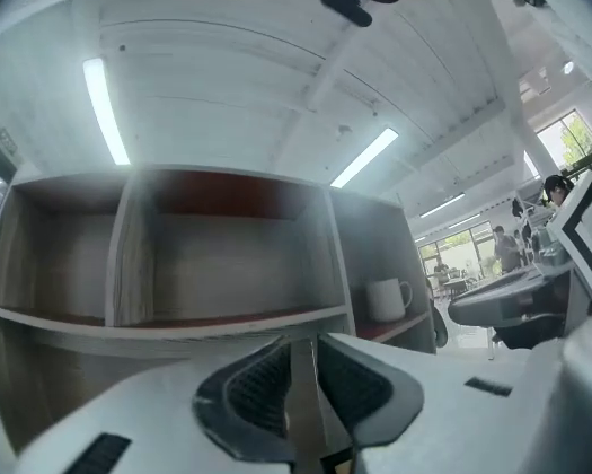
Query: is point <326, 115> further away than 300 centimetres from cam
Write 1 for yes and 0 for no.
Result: 0
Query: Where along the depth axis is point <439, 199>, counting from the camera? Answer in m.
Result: The depth is 3.270 metres.
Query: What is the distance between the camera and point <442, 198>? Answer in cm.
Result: Roughly 318.8 centimetres.
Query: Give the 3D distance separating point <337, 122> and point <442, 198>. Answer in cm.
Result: About 339.0 centimetres, straight-line.
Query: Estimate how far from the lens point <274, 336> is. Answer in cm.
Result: Roughly 28.6 centimetres.
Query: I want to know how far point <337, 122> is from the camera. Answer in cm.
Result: Maybe 153.6 centimetres.
